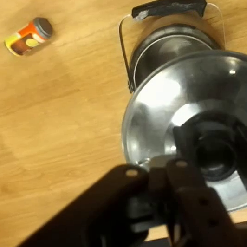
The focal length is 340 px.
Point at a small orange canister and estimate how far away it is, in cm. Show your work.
Pixel: (29, 39)
Opposite edges: (9, 50), (50, 23)
Size in the image = √((50 − 9)² + (50 − 23)²) = 49 px
True size ≈ 6.0 cm
Depth = focal length × true size / size in the image = 340 × 6.0 / 49 = 41.6 cm
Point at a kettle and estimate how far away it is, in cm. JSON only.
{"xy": [156, 53], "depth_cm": 35.5}
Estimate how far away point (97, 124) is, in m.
0.490
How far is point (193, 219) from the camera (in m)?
0.089
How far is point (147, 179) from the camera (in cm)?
12.3
